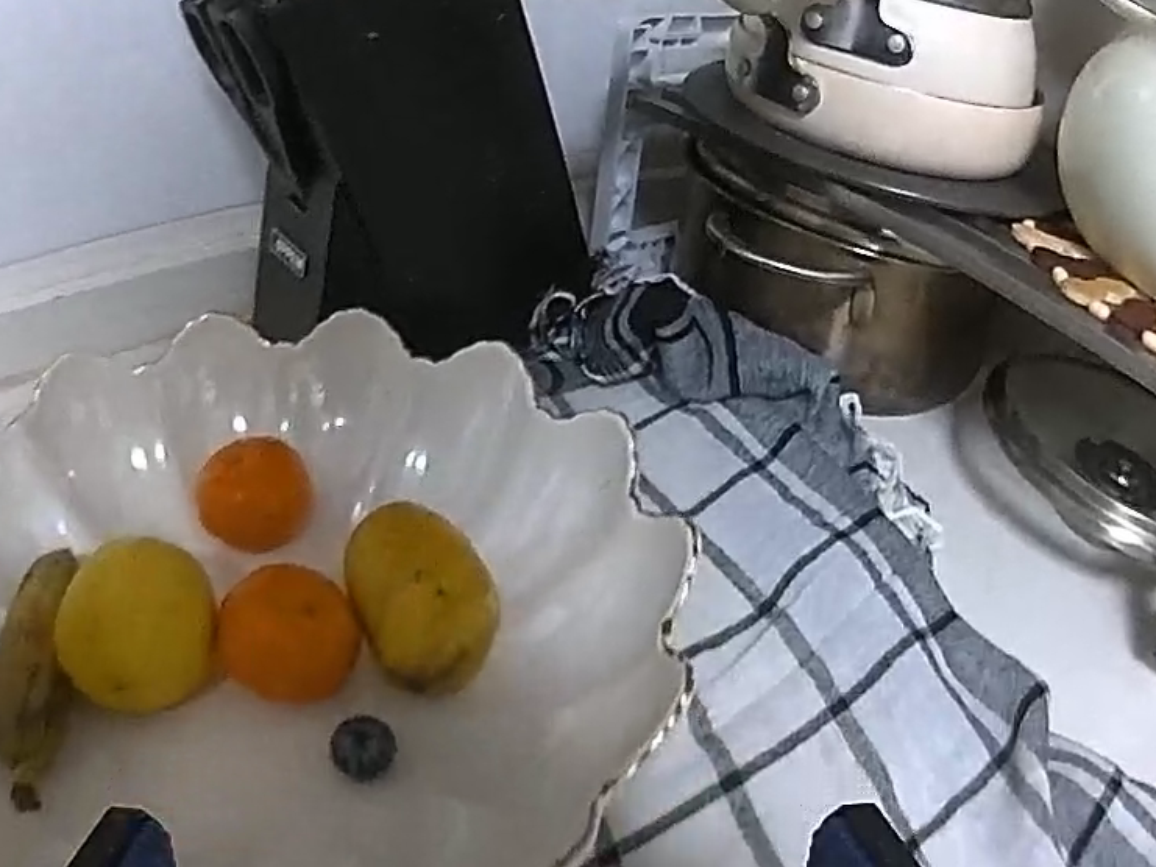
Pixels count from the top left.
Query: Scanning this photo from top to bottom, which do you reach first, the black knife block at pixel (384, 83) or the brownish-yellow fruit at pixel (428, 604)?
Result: the black knife block
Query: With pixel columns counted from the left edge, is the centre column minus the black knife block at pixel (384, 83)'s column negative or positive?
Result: positive
